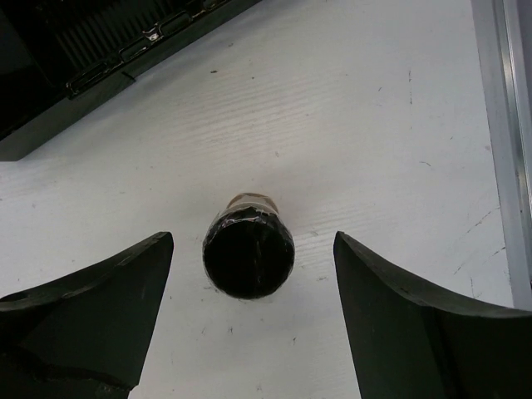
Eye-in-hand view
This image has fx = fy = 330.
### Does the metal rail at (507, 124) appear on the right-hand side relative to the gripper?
yep

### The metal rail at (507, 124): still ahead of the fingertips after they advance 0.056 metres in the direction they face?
yep

